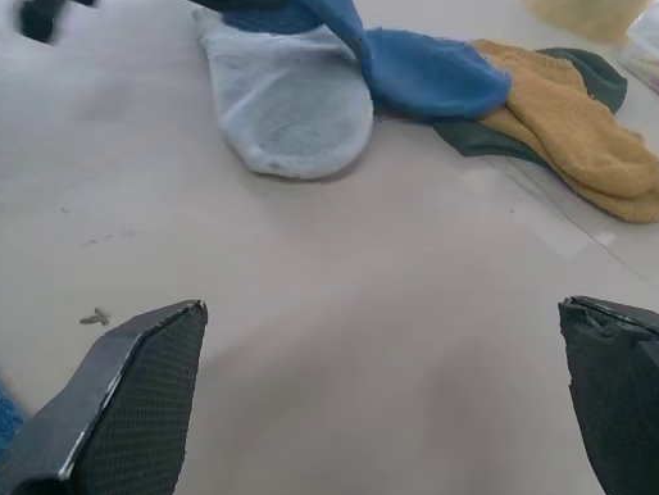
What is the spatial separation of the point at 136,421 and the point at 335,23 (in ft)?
0.699

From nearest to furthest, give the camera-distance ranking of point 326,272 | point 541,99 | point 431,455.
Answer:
point 431,455
point 326,272
point 541,99

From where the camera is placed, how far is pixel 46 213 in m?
0.191

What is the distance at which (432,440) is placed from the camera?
148 millimetres

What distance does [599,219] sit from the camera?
10.39 inches

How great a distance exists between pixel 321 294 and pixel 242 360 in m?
0.042

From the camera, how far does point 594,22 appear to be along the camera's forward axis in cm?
44.4

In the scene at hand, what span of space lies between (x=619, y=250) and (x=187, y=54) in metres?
0.254

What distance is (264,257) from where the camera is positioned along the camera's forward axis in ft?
0.647

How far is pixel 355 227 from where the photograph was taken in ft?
0.718

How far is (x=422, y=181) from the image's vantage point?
0.832ft

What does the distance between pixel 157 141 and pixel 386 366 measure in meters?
0.146

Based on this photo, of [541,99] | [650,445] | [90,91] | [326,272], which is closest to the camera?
[650,445]

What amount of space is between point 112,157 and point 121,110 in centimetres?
3.5

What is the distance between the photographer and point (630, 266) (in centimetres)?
24.3

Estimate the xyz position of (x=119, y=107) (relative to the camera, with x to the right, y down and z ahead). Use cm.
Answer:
(-10.0, -6.7, 24.2)

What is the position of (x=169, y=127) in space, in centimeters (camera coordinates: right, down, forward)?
(-7.5, -5.7, 24.0)

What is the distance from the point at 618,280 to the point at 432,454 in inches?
5.71

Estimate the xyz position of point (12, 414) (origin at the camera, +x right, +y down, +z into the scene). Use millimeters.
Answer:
(-82, 43, 128)

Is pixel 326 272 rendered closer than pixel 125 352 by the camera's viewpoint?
No

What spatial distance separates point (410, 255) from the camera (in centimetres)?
21.4

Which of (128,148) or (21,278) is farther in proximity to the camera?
(128,148)
